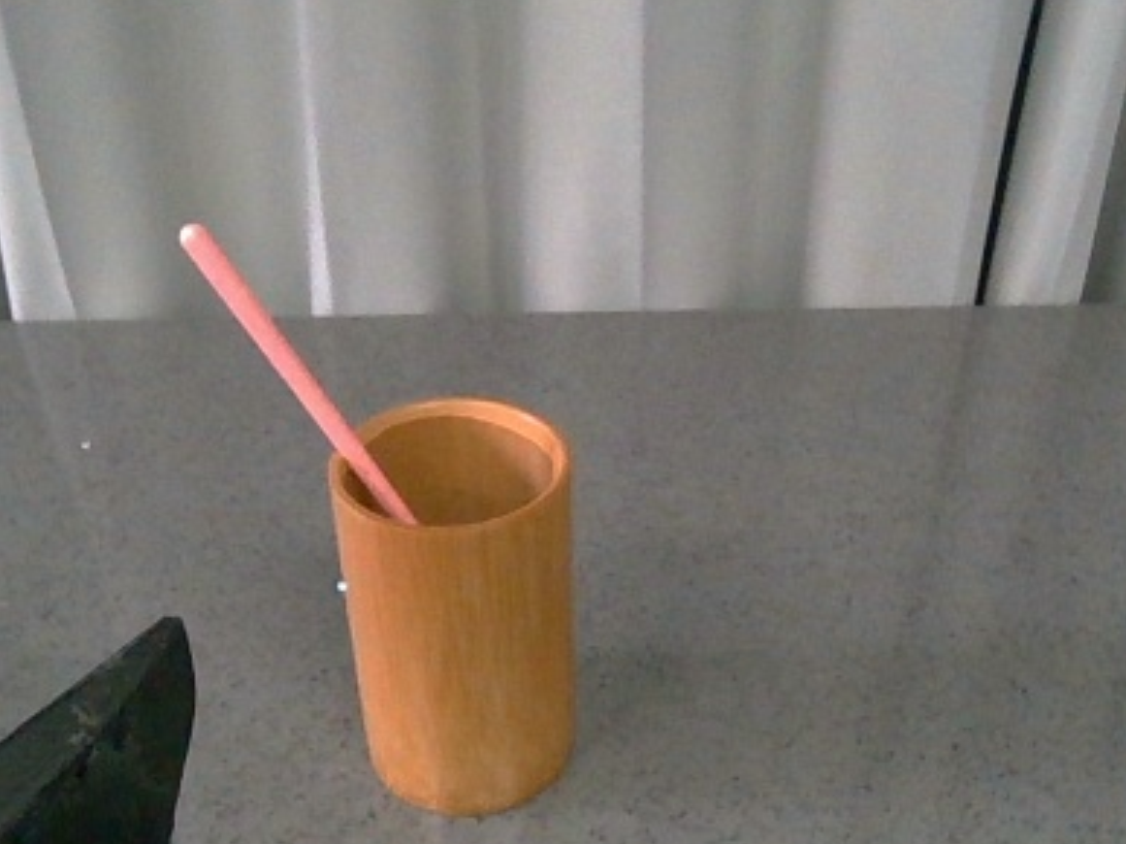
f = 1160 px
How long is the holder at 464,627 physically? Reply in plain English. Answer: Judging from the image, the holder at 464,627 is about 0.145 m long.
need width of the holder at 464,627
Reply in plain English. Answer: The span of the holder at 464,627 from edge to edge is 0.074 m.
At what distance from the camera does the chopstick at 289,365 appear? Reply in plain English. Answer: The distance between the lens and the chopstick at 289,365 is 0.356 m.
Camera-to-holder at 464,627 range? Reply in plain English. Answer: From the lens, the holder at 464,627 is about 0.361 m away.
